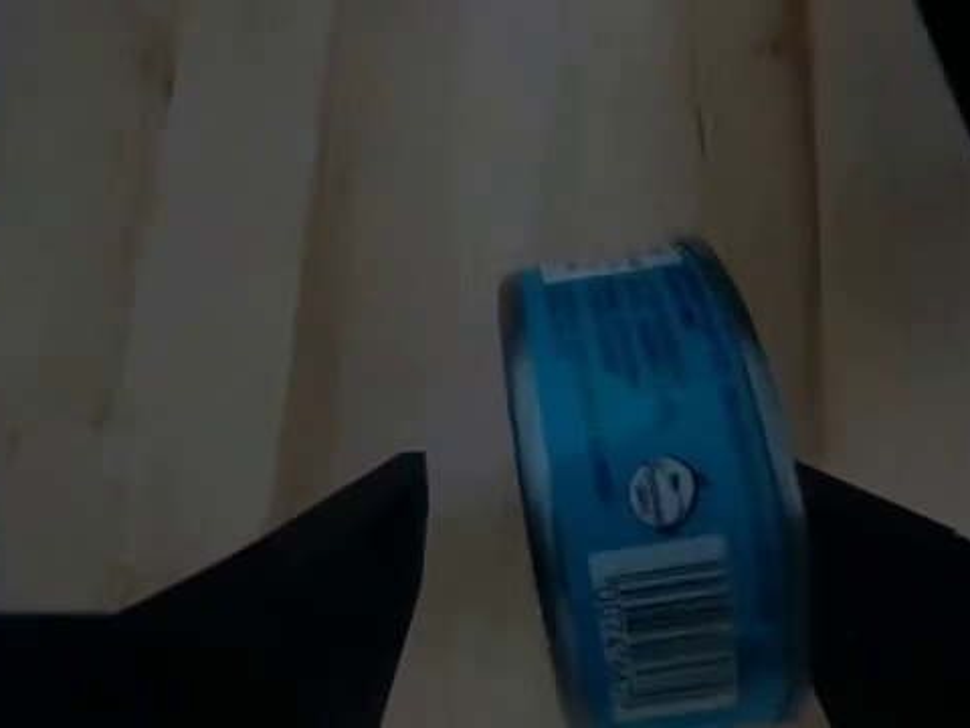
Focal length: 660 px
<question>My fingers vs the blue-labelled tin located at (645, 486): how far apart, left to right?</question>
<answer>0.3cm right</answer>
